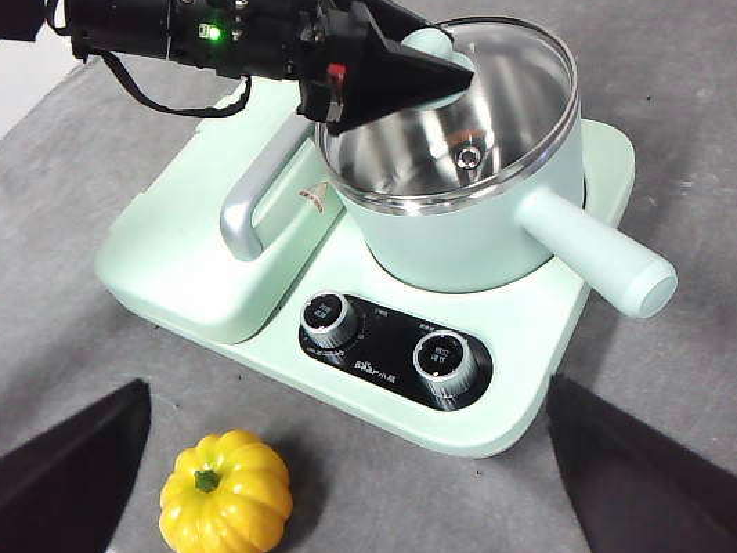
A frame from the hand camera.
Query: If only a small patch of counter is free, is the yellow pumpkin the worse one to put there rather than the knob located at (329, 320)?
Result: yes
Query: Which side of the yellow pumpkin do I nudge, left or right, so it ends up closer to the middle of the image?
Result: left
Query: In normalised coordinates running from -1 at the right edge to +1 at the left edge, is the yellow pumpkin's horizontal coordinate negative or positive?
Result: positive
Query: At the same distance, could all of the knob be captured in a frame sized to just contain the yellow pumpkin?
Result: yes
